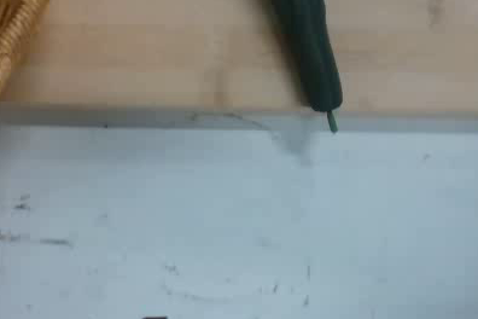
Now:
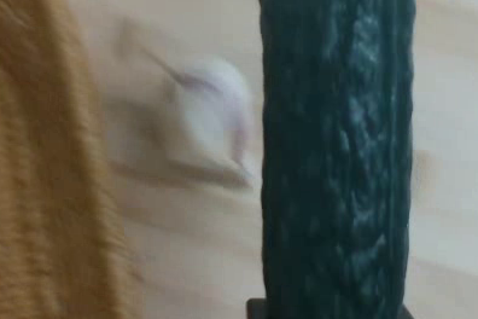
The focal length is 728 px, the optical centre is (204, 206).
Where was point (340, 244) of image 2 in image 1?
out of view
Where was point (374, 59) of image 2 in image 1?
out of view
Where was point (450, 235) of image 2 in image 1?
out of view
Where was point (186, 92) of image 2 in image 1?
out of view
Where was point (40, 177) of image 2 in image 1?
out of view
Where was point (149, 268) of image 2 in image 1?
out of view
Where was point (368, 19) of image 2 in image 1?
out of view
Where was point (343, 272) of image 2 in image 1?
out of view
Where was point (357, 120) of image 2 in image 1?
out of view
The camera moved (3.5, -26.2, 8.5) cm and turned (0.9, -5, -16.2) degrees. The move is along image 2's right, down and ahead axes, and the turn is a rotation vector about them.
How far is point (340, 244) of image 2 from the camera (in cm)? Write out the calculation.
Match in image 1: out of view, so can't triangulate
Depth by eye ≈ 14.0 cm
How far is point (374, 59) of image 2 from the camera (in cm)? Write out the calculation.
Match in image 1: out of view, so can't triangulate
Depth by eye ≈ 13.5 cm
